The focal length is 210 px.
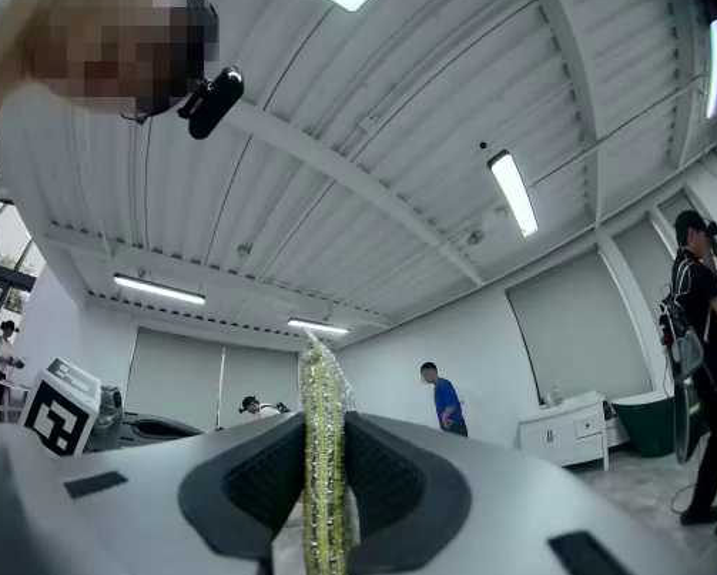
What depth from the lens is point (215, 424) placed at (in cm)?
311.3

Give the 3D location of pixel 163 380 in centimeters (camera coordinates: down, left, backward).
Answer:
(168.1, 360.5, -282.6)

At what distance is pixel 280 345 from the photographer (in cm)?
454.6

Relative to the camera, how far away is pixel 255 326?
408.5 cm

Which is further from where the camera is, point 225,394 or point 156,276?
point 225,394

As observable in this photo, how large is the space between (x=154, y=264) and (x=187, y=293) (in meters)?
0.533

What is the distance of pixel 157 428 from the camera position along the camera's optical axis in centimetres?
15.3

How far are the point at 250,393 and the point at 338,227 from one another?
3.850 metres

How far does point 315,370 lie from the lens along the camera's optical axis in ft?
0.299

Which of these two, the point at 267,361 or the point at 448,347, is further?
the point at 267,361

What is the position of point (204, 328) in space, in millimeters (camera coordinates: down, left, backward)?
(778, 3025, -3564)

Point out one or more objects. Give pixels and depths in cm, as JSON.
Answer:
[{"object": "scrubber", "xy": [320, 474], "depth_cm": 6.8}]

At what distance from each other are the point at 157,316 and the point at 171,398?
1602mm

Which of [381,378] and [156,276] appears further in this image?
[381,378]

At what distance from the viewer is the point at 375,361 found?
177.48 inches

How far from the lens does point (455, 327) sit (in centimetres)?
353.0

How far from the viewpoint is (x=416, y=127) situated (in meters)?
1.411

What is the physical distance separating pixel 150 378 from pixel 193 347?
1.047m
